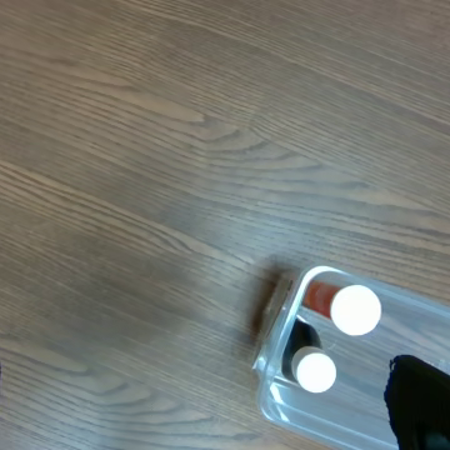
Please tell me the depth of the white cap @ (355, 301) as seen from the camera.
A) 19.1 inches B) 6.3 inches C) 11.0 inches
C)
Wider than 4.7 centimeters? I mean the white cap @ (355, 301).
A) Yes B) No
B)
